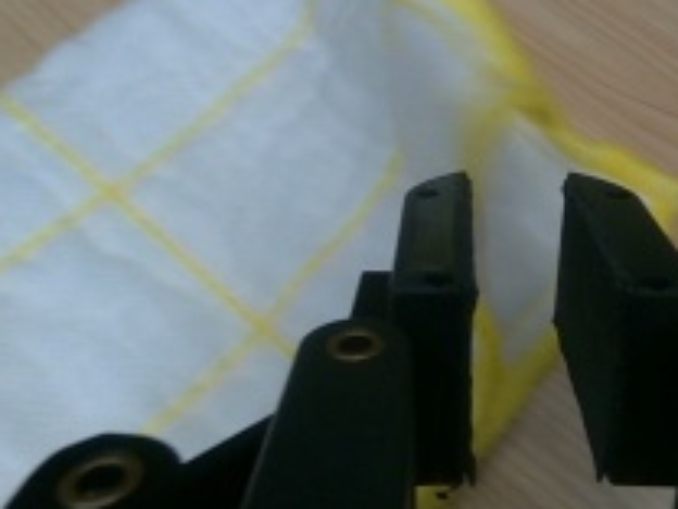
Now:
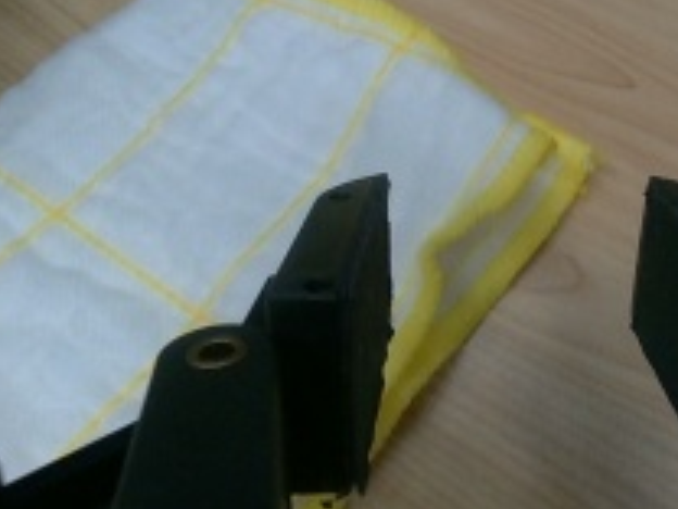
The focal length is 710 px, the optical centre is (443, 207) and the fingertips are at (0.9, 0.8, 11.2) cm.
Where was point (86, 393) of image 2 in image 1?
[135, 400]
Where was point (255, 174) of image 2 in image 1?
[324, 174]
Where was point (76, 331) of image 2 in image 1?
[127, 329]
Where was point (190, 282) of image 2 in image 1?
[253, 288]
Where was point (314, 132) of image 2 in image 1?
[386, 134]
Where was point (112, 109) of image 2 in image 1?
[176, 82]
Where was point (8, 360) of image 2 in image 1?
[50, 354]
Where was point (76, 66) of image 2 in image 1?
[138, 28]
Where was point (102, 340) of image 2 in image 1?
[155, 344]
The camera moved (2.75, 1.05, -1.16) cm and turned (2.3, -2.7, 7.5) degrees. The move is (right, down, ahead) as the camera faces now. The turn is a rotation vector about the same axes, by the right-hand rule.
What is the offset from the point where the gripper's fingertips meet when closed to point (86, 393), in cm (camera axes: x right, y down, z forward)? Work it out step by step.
Match in image 1: (135, 400)
Lens distortion: small
With the camera's turn undone = (135, 400) rotated by (-2.3, 2.7, -7.5) degrees = (200, 463)
Parallax in x = 200 − 86 = 114 px
Pixels from centre = 200 − 443 = -243 px
Depth = (focal length × move right − pixels from centre × move ahead) ÷ parallax = (710 × 2.75 − (-243) × (-1.16)) ÷ 114 = (1952.5 − 281.88) ÷ 114 = 1670.62 ÷ 114 = 14.7 cm
Right of the camera = (x − centre x) × depth ÷ focal length = (86 − 443) × 14.7 ÷ 710 = -7.4 cm
Down from the camera = (y − centre y) × depth ÷ focal length = (393 − 207) × 14.7 ÷ 710 = 3.9 cm
From the fingertips = (right, down, depth) − fingertips = (-7.4, 3.9, 14.7) − (0.9, 0.8, 11.2) = (-8.3, 3.1, 3.5) cm
Between the fingers? no
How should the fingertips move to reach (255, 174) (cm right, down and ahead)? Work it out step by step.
Match in image 1: (324, 174)
Lens distortion: small
With the camera's turn undone = (324, 174) rotated by (-2.3, 2.7, -7.5) degrees = (357, 216)
Parallax in x = 357 − 255 = 102 px
Pixels from centre = 357 − 443 = -86 px
Depth = (focal length × move right − pixels from centre × move ahead) ÷ parallax = (710 × 2.75 − (-86) × (-1.16)) ÷ 102 = (1952.5 − 99.76) ÷ 102 = 1852.74 ÷ 102 = 18.2 cm
Right of the camera = (x − centre x) × depth ÷ focal length = (255 − 443) × 18.2 ÷ 710 = -4.8 cm
Down from the camera = (y − centre y) × depth ÷ focal length = (174 − 207) × 18.2 ÷ 710 = -0.8 cm
From the fingertips = (right, down, depth) − fingertips = (-4.8, -0.8, 18.2) − (0.9, 0.8, 11.2) = (-5.7, -1.6, 7.0) cm
Between the fingers? no
